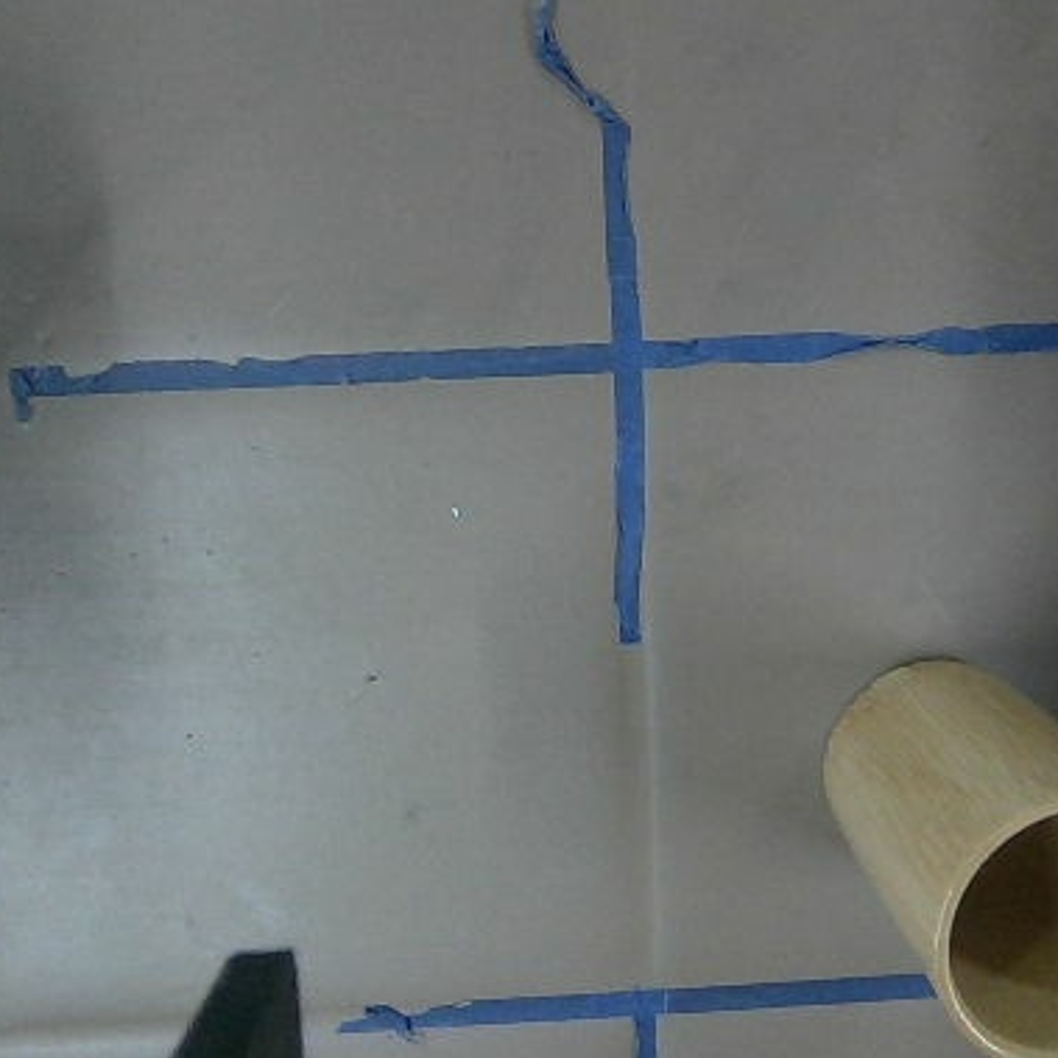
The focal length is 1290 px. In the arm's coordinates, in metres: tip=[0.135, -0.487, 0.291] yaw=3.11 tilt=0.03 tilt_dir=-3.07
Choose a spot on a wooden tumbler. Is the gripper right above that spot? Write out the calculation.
Wooden tumbler: pixel (972, 836)
Where the gripper would land: (600, 599)
Offset right in the image ≈ 0.095 m
Offset up in the image ≈ -0.047 m
Image right, in the arm's axes = (cos(yaw), sin(yaw)) = (cos(3.11), sin(3.11)) = (-1.000, 0.032)
Image up, in the arm's axes = (-sin(yaw), cos(yaw)) = (-0.032, -1.000)
Move = offset right × image right + offset up × image up = 0.095 × (-1.000, 0.032) + (-0.047) × (-0.032, -1.000) = (-0.093, 0.050) m
Goal = tip + move = (0.135, -0.487) + (-0.093, 0.050) = (0.042, -0.437) m
Length of the move = √((-0.093)² + 0.050²) = 0.106 m
Lined up (within 0.02 m)? 0.106 ≥ 0.02, so no
